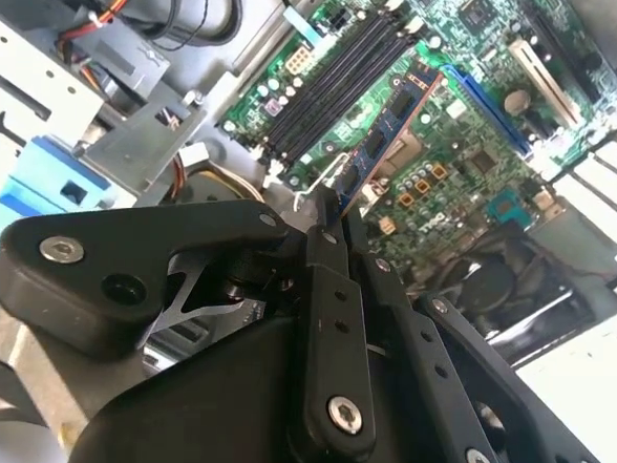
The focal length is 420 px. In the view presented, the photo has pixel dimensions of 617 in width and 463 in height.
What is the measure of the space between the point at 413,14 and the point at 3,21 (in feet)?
0.78

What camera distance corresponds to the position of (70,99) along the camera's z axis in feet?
0.62

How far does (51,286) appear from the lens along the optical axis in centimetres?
6.3

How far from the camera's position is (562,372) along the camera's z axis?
262mm

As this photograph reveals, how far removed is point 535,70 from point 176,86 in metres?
0.28

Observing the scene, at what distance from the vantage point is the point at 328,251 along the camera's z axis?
0.372 ft

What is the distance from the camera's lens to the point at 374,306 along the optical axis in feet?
0.34

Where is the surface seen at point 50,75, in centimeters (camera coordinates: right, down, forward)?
(-11.4, -6.9, 18.2)

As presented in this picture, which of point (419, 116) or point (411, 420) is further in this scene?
point (419, 116)

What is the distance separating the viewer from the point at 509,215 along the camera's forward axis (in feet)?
1.15

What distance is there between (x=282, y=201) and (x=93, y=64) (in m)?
0.18

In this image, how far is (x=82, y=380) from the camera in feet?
0.21

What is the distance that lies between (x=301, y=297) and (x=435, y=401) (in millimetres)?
34

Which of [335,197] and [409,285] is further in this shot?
[409,285]

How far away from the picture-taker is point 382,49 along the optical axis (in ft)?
0.99

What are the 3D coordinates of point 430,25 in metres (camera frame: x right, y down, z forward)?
(0.090, -0.151, 0.298)

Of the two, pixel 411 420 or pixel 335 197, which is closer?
pixel 411 420

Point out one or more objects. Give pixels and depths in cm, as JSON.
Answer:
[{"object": "ram", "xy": [386, 141], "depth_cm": 13.9}]
